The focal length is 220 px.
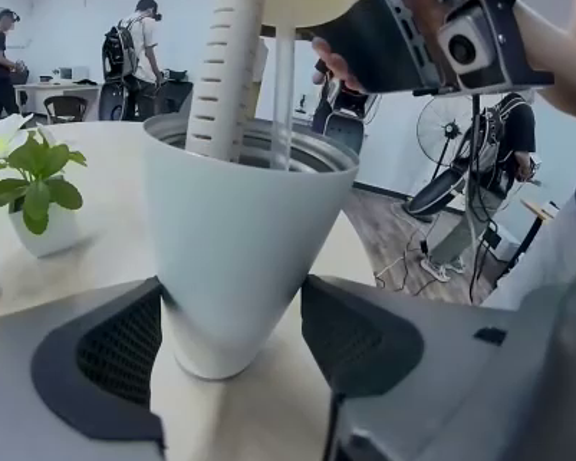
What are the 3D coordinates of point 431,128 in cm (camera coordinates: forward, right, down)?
(260.5, 201.7, -123.7)

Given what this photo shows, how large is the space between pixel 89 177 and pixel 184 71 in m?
2.624

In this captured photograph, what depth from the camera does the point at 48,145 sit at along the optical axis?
102 millimetres

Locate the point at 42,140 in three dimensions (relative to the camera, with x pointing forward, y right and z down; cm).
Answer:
(9.6, -20.2, -6.4)

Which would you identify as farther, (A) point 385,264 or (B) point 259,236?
(A) point 385,264

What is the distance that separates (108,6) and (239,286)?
12.912ft

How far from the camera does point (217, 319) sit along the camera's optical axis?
0.085 m

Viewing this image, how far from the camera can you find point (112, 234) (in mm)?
214

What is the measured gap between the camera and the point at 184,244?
0.062 m

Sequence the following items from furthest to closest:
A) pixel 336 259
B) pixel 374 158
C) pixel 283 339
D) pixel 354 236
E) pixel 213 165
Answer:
pixel 374 158 > pixel 354 236 > pixel 336 259 > pixel 283 339 > pixel 213 165

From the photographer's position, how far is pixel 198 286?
7.2 cm

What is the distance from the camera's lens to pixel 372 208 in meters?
2.737

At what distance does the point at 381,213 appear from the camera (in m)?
2.706

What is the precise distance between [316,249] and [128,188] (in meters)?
0.351

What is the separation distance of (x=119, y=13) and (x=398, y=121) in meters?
4.107

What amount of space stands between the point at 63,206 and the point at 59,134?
1.902ft

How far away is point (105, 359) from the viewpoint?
44 mm

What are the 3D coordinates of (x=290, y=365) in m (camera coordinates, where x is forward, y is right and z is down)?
(0.183, 0.007, 0.116)

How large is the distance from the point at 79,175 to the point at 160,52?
2.844 metres

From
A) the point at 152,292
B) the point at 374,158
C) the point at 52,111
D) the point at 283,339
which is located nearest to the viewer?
the point at 152,292

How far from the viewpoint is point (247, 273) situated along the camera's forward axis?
2.69 inches

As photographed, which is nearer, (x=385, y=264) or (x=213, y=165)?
(x=213, y=165)

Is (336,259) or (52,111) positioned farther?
(52,111)
